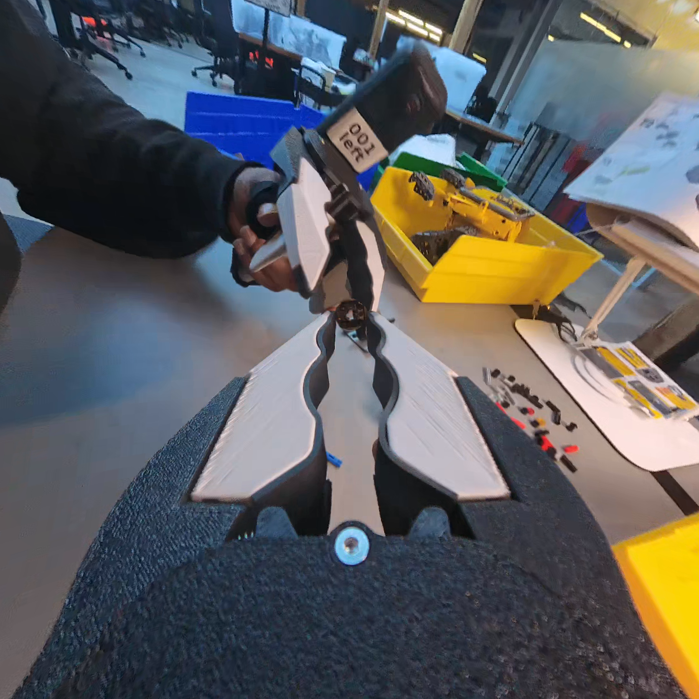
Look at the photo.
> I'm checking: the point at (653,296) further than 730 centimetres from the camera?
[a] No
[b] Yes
[a]
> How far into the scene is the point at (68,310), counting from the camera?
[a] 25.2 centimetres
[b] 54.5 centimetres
[a]
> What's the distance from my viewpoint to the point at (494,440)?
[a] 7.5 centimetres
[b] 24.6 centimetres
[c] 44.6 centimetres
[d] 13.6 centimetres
[a]
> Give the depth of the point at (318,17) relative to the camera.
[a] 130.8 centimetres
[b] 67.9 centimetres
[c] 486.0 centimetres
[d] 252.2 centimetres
[c]
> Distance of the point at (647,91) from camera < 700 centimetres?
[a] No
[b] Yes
[b]
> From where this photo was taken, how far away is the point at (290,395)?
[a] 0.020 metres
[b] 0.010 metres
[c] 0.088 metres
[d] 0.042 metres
[c]
